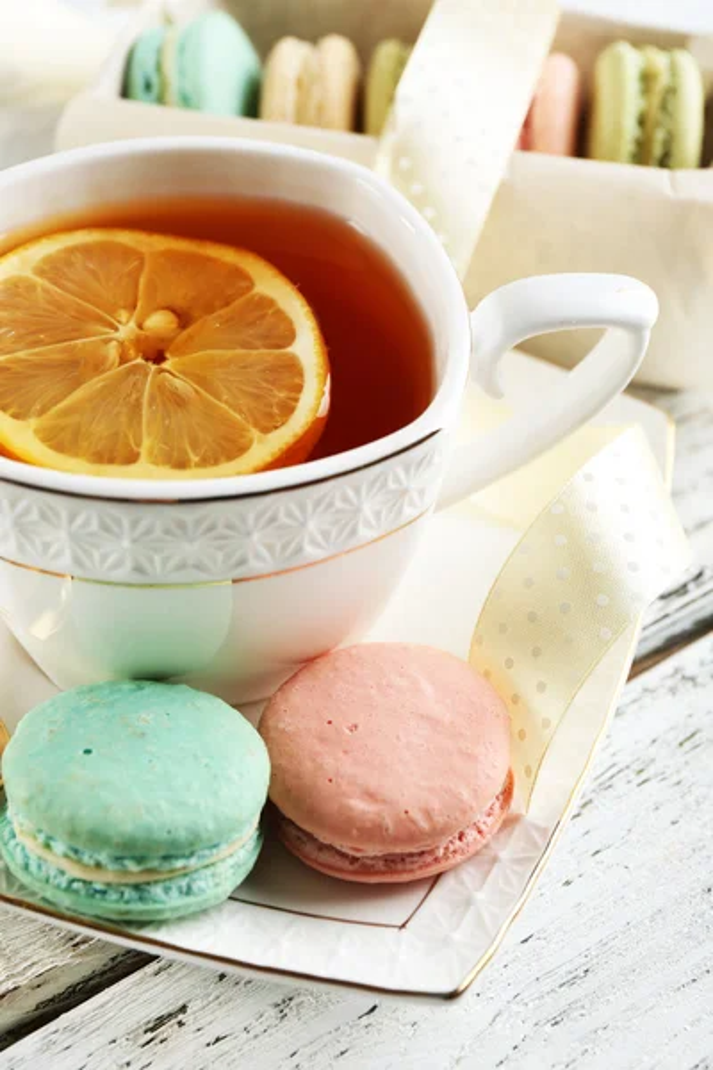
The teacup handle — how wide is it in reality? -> 0.030 m
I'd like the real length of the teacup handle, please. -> 0.056 m
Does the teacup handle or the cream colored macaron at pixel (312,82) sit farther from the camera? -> the cream colored macaron
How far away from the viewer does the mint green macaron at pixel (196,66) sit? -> 0.474 m
